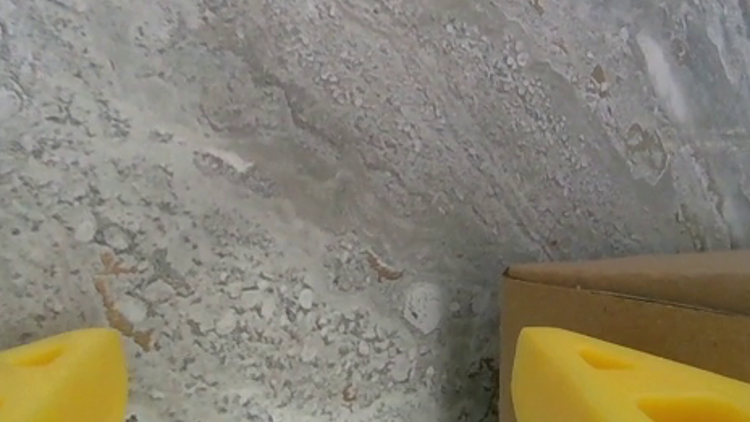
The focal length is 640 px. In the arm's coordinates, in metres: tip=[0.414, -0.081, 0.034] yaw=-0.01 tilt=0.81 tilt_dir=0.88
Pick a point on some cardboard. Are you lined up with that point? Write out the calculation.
Cardboard: at (733, 314)
Going straight down, the gripper lands at: (252, 342)
Offset right in the image ≈ 0.049 m
Offset up in the image ≈ 0.006 m
Image right, in the arm's axes = (cos(yaw), sin(yaw)) = (cos(-0.01), sin(-0.01)) = (1.000, -0.010)
Image up, in the arm's axes = (-sin(yaw), cos(yaw)) = (0.010, 1.000)
Move = offset right × image right + offset up × image up = 0.049 × (1.000, -0.010) + 0.006 × (0.010, 1.000) = (0.049, 0.006) m
New position = tip + move = (0.414, -0.081) + (0.049, 0.006) = (0.463, -0.075) m
Length of the move = √(0.049² + 0.006²) = 0.049 m
Lined up (within 0.02 m)? 0.049 ≥ 0.02, so no
